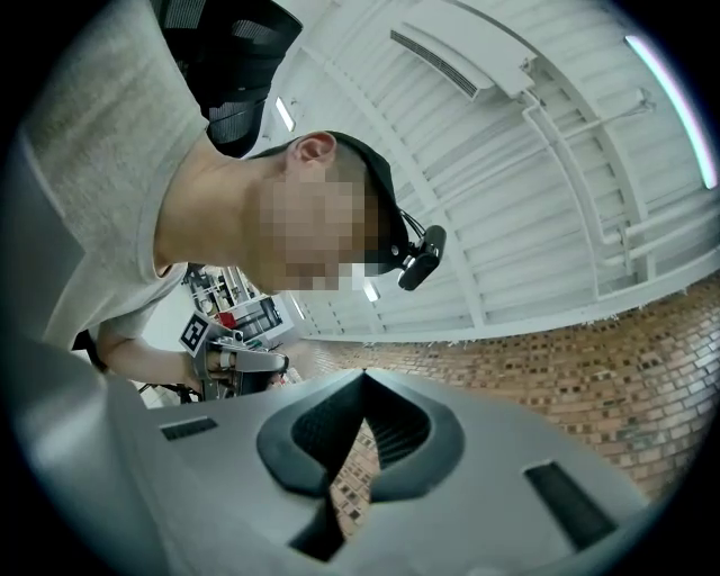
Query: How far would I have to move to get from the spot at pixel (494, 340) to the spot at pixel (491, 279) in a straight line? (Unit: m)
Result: approximately 0.665m
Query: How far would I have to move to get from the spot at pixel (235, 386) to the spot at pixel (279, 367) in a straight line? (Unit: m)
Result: approximately 0.081m
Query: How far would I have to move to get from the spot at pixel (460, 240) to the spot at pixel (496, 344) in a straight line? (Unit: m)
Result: approximately 1.109m
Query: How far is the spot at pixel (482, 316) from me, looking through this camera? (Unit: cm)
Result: approximately 163.4cm
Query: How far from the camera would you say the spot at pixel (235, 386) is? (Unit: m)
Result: approximately 0.197m
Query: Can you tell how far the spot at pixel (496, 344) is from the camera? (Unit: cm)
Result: approximately 115.4cm
